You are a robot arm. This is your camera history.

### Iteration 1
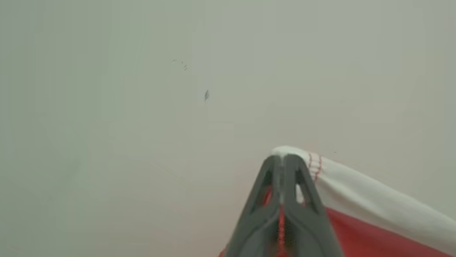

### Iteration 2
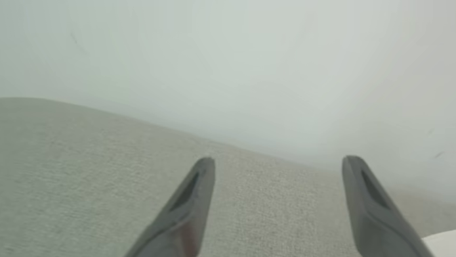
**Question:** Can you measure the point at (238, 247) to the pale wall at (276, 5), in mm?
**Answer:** 328 mm

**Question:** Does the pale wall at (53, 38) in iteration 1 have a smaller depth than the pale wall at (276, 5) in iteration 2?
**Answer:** Yes

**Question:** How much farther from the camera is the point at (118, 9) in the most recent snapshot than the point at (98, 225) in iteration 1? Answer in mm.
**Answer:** 163 mm

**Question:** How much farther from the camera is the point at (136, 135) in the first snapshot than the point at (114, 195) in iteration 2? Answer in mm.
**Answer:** 65 mm

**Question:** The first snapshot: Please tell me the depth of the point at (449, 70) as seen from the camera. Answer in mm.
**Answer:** 406 mm

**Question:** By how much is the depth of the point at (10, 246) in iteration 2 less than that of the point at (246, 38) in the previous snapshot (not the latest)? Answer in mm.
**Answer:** 126 mm

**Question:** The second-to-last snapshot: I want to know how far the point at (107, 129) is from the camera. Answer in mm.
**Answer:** 305 mm

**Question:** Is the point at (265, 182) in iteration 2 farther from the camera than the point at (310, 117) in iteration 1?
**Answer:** No

